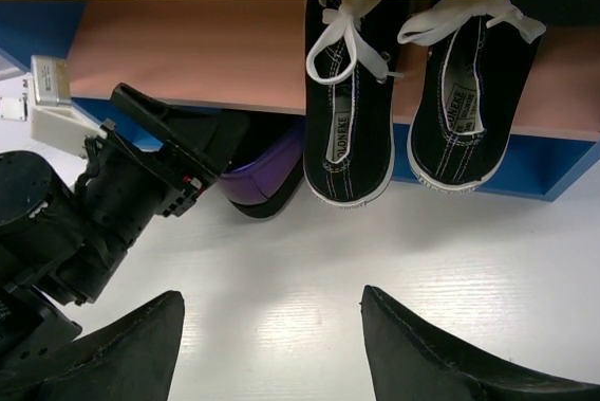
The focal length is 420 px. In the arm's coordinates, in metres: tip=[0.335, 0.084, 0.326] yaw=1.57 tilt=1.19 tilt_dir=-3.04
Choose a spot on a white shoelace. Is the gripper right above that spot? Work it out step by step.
White shoelace: at (433, 24)
Spot straight below the gripper: (361, 347)
Gap right in the image ≈ 0.077 m
Gap up in the image ≈ 0.161 m
Image right, in the arm's axes = (cos(yaw), sin(yaw)) = (cos(1.57), sin(1.57)) = (0.001, 1.000)
Image up, in the arm's axes = (-sin(yaw), cos(yaw)) = (-1.000, 0.001)
Move = gap right × image right + gap up × image up = 0.077 × (0.001, 1.000) + 0.161 × (-1.000, 0.001) = (-0.161, 0.077) m
Goal = tip + move = (0.335, 0.084) + (-0.161, 0.077) = (0.174, 0.161) m
Distance to move = √((-0.161)² + 0.077²) = 0.178 m
Lined up (within 0.02 m)? 0.178 ≥ 0.02, so no
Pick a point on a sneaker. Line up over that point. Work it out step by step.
Sneaker: at (351, 32)
Spot straight below the gripper: (361, 347)
Gap right in the image ≈ 0.031 m, after correcting for the viewing angle (in raw pixels, the point is left of the landing spot)
Gap up in the image ≈ 0.166 m
Image right, in the arm's axes = (cos(yaw), sin(yaw)) = (cos(1.57), sin(1.57)) = (0.001, 1.000)
Image up, in the arm's axes = (-sin(yaw), cos(yaw)) = (-1.000, 0.001)
Move = gap right × image right + gap up × image up = 0.031 × (0.001, 1.000) + 0.166 × (-1.000, 0.001) = (-0.166, 0.031) m
Goal = tip + move = (0.335, 0.084) + (-0.166, 0.031) = (0.169, 0.115) m
Distance to move = √((-0.166)² + 0.031²) = 0.169 m
Lined up to begin with (within 0.02 m)? 0.169 ≥ 0.02, so no
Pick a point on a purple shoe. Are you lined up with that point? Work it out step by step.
Purple shoe: at (264, 175)
Spot straight below the gripper: (361, 347)
Gap right in the image ≈ -0.072 m
Gap up in the image ≈ 0.160 m
Image right, in the arm's axes = (cos(yaw), sin(yaw)) = (cos(1.57), sin(1.57)) = (0.001, 1.000)
Image up, in the arm's axes = (-sin(yaw), cos(yaw)) = (-1.000, 0.001)
Move = gap right × image right + gap up × image up = -0.072 × (0.001, 1.000) + 0.160 × (-1.000, 0.001) = (-0.160, -0.072) m
Goal = tip + move = (0.335, 0.084) + (-0.160, -0.072) = (0.175, 0.012) m
Distance to move = √((-0.160)² + (-0.072)²) = 0.175 m
Lined up (within 0.02 m)? 0.175 ≥ 0.02, so no
